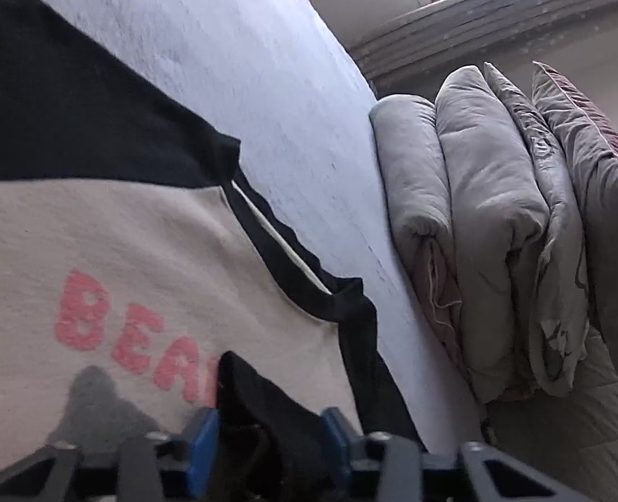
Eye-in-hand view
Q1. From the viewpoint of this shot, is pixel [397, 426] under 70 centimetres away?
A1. Yes

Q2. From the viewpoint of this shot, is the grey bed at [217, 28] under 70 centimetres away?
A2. Yes

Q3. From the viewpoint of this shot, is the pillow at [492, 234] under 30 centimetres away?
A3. No

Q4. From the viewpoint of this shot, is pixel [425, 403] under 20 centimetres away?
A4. No

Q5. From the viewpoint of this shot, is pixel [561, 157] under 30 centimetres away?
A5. No

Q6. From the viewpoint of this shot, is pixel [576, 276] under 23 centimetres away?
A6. No

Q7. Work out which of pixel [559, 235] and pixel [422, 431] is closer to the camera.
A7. Pixel [422, 431]

